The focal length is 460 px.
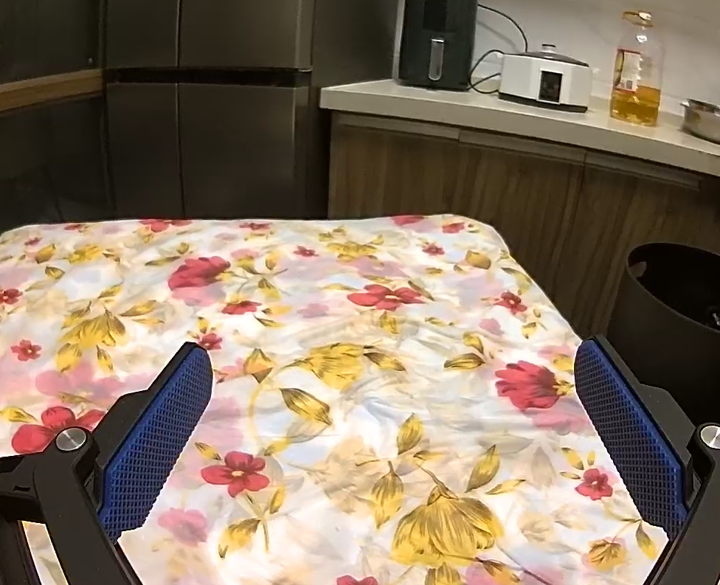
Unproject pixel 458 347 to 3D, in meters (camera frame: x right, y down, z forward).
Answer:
(0.094, 0.054, 0.425)

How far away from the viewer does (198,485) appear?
269 millimetres

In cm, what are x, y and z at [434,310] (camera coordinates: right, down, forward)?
(8.0, 2.0, 48.7)

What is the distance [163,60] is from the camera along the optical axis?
1.007 m

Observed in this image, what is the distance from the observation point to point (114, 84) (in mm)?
1117

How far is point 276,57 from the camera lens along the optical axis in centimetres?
89.9

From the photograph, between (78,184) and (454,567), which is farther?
(78,184)

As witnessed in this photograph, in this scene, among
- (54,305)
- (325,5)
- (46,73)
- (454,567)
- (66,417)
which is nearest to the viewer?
(454,567)

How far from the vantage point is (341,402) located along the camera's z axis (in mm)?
354

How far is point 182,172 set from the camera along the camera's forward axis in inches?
45.09

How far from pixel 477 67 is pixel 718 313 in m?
1.143

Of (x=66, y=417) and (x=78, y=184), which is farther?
(x=78, y=184)

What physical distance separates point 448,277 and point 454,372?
0.211 metres

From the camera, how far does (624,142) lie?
2.693ft

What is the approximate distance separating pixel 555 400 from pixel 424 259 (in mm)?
309

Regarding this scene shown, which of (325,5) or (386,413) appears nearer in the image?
(386,413)

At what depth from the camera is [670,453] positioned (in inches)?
2.64

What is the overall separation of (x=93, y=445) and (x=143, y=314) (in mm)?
387

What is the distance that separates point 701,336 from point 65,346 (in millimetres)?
584

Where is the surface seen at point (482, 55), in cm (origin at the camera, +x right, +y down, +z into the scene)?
(40.5, -78.4, 131.4)

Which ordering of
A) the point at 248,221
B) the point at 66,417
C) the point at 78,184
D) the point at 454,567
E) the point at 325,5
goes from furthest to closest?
the point at 78,184 → the point at 325,5 → the point at 248,221 → the point at 66,417 → the point at 454,567

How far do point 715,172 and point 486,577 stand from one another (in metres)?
0.986

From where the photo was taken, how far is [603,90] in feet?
4.059
